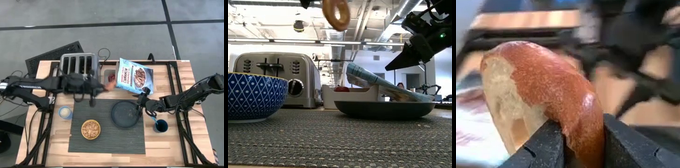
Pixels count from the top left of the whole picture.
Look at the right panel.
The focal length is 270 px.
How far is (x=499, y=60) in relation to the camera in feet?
0.43

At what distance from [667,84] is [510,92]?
28.3 centimetres

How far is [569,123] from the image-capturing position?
92 mm

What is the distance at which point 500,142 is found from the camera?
13.13 inches

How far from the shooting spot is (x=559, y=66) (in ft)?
0.37

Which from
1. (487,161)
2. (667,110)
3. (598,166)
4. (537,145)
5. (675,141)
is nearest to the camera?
(537,145)

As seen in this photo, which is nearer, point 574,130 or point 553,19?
point 574,130

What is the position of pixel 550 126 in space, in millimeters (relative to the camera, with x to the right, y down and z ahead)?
(-6, 14, 92)

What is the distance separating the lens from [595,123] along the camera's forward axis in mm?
95

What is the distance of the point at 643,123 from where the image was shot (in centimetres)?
49.1

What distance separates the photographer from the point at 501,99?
132mm

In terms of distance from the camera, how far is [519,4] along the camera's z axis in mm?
2677

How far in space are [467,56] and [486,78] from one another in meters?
0.58

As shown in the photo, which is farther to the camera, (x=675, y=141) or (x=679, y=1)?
(x=675, y=141)

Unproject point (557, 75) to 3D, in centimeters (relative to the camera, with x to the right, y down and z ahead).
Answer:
(-0.4, -0.3, 10.6)

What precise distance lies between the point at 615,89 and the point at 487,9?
7.919 feet

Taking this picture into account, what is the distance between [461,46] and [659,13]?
525 millimetres

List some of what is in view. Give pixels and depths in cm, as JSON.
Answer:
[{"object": "bagel", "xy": [543, 107], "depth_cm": 10.4}]
